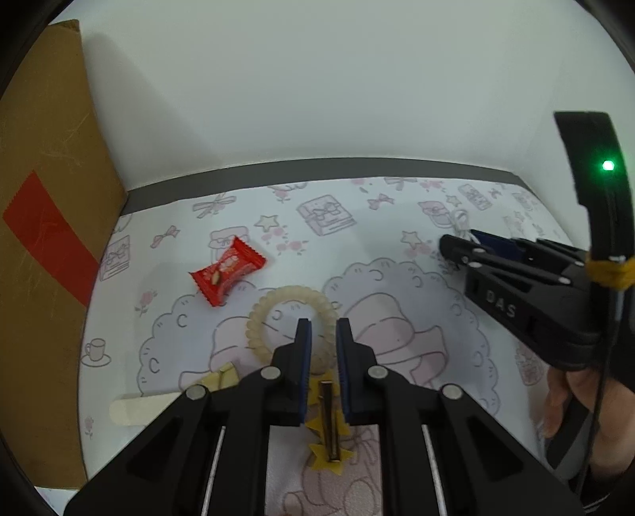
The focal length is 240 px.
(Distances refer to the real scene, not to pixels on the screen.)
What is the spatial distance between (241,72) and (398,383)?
0.25 m

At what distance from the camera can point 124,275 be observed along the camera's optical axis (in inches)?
5.82

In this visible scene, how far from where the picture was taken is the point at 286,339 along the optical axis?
5.31 inches

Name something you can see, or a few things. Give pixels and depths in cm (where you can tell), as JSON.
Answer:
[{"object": "brown cardboard box", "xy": [44, 238]}, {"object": "cream coil hair tie", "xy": [262, 314]}, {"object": "red candy wrapper", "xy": [228, 270], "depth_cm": 14.1}, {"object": "yellow star hair clip", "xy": [328, 429], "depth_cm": 10.2}, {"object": "pale flat stick", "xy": [143, 405], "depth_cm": 9.3}, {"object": "patterned mat", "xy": [357, 246], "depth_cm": 18.1}]

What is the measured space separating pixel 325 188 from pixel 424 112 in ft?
0.51

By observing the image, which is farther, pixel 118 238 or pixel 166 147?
pixel 166 147

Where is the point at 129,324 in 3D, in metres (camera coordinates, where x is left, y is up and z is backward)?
(0.135, -0.043, -0.126)

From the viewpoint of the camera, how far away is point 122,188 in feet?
0.61

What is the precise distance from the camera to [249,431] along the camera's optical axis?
0.167 feet

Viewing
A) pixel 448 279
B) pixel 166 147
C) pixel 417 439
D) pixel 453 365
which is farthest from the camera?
pixel 166 147

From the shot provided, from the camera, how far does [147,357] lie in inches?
4.57

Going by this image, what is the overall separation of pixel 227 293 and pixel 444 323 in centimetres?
14.6

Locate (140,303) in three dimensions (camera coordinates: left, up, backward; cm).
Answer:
(13.1, -2.9, -13.7)

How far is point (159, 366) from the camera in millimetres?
114

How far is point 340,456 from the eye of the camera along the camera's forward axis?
9.3cm

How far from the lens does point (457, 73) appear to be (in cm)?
18.2

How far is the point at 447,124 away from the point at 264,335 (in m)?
0.31

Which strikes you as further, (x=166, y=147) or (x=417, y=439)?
(x=166, y=147)
